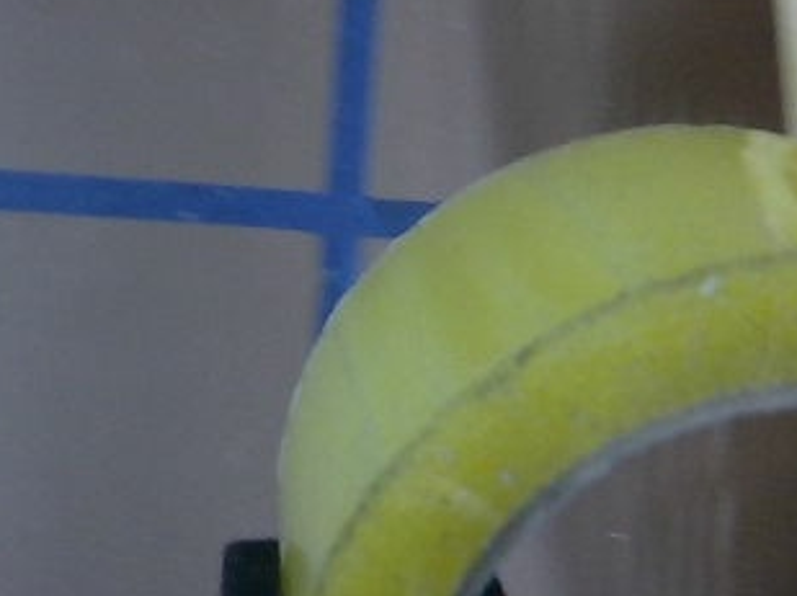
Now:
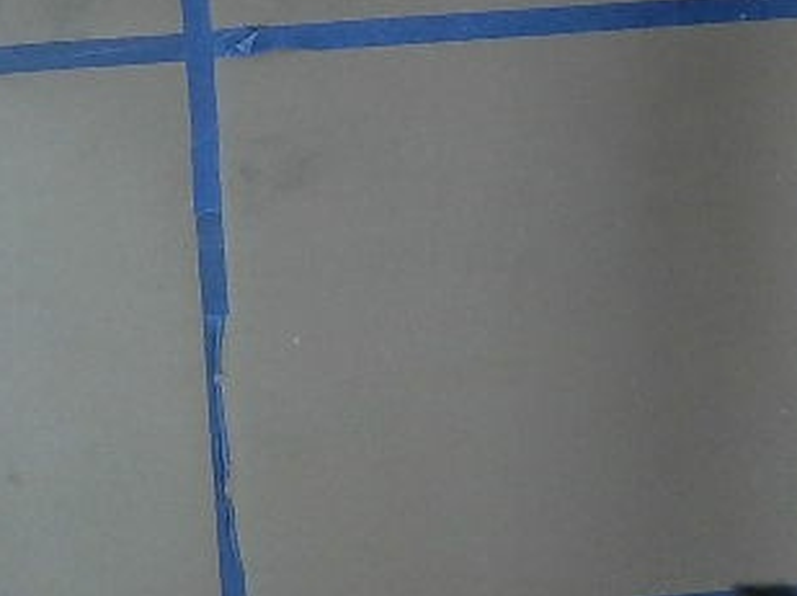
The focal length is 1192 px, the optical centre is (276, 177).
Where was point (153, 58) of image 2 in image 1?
out of view
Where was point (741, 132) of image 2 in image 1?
[174, 384]
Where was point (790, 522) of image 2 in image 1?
out of view
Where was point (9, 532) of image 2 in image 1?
out of view
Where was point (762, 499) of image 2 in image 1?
out of view
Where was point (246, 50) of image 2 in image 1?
out of view
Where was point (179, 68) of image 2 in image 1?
out of view
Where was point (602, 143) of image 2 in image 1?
out of view
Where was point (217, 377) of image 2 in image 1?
out of view
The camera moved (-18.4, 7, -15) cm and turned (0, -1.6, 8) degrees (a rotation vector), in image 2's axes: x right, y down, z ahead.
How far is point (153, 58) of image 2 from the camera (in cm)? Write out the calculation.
Match in image 1: out of view, so can't triangulate
Estimated depth ≈ 43.1 cm
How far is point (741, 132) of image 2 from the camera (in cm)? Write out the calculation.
Match in image 1: (174, 384)
Lens distortion: small
Without the rotation = (174, 384) rotated by (0, 1.6, -8) degrees = (237, 394)
Disparity in x = 237 - 741 = -504 px
Pixels from centre = 237 - 276 = -39 px
Depth = (focal length × move right - pixels from centre × move ahead) / disparity = (1192 × (-18.4) - (-39) × (-15)) / (-504) = (-21932.8 - 585) / (-504) = -22517.8 / (-504) = 44.7 cm
